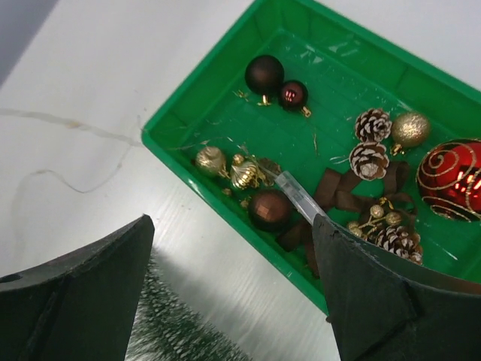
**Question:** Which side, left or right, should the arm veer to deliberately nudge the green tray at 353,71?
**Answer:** Right.

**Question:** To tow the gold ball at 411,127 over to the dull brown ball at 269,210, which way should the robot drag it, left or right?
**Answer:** Left.

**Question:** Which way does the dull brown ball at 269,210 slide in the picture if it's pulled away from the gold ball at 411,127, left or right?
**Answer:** Left.

